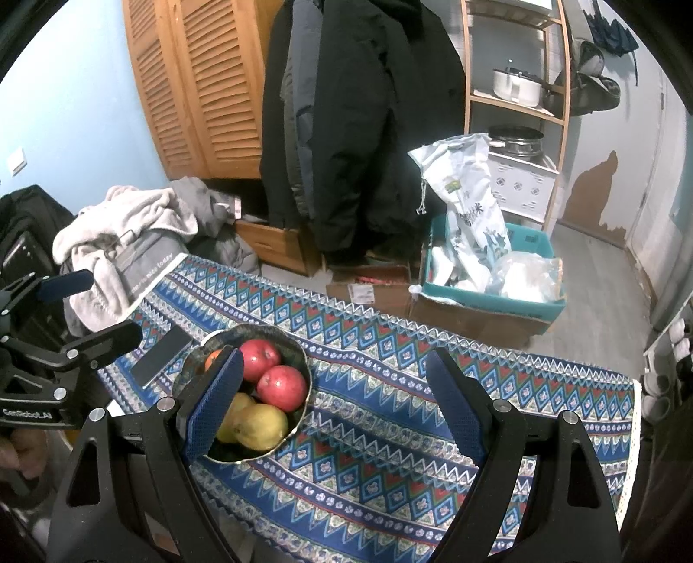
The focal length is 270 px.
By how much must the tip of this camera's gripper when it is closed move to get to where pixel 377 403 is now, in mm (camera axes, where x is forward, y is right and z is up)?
(219, 59, -139)

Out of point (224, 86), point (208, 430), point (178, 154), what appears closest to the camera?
point (208, 430)

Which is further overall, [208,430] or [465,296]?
[465,296]

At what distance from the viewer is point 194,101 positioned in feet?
2.226

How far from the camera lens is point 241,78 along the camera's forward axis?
56.5 cm

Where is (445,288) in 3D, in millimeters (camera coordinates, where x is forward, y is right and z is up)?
(512, 225, -17)

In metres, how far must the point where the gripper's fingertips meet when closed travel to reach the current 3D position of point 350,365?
0.269

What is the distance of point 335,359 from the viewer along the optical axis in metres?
0.411

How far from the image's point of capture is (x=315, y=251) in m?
1.036

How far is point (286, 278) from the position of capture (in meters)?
1.084

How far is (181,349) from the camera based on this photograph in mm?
459

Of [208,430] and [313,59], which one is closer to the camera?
[208,430]

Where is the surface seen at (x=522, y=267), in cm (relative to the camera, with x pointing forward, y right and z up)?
(48.4, 41.2, 2.7)

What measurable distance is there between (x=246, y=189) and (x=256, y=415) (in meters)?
1.016

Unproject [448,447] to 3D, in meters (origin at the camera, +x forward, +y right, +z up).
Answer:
(0.298, 0.158, -0.234)

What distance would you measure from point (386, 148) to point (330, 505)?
0.671m

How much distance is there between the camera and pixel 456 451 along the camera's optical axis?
0.290 m

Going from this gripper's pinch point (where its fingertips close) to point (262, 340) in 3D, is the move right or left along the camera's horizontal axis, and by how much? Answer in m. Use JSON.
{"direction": "left", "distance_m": 0.114}

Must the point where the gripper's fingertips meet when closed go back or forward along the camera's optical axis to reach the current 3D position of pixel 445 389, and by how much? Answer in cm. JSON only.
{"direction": "back", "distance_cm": 3.8}

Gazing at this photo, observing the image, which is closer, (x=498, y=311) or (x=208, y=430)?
(x=208, y=430)

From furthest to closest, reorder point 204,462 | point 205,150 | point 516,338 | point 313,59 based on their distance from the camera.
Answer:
point 205,150 → point 516,338 → point 313,59 → point 204,462

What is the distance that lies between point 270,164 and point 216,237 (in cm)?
44.8

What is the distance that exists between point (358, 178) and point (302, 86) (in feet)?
0.830

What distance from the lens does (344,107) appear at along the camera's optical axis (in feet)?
1.525

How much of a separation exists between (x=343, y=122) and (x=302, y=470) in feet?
1.977

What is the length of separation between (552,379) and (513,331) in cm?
22.8

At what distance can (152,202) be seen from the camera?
0.598 meters
